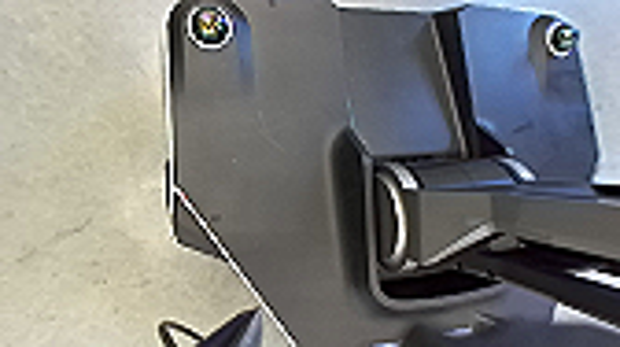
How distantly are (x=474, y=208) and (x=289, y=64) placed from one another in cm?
27.8

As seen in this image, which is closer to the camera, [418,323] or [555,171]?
[418,323]

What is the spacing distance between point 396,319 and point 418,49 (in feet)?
1.307

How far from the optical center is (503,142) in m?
0.495

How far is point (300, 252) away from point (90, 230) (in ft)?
1.588

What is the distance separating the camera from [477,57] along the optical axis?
504 millimetres

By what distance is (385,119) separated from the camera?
486mm

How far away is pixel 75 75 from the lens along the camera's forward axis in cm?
63.6

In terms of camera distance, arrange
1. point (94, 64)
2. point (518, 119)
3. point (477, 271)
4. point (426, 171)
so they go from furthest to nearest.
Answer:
point (94, 64)
point (518, 119)
point (426, 171)
point (477, 271)

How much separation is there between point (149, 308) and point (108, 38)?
537 millimetres

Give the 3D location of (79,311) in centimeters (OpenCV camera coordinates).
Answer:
(-44.5, 26.8, 64.6)

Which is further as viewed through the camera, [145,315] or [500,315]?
[145,315]

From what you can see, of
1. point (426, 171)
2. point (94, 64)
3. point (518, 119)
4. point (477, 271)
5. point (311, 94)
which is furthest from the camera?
point (94, 64)

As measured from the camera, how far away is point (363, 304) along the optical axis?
40.4 centimetres

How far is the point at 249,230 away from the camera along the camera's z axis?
39.3 centimetres

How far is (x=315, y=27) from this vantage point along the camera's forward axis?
17.59 inches

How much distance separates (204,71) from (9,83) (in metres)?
0.472

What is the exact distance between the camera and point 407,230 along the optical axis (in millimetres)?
349

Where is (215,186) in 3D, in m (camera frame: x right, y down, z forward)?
(-0.111, 0.015, 0.395)

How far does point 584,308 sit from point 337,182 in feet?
0.831

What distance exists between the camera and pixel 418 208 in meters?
0.335

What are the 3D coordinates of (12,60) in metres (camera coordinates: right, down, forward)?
(-0.543, -0.207, 0.612)
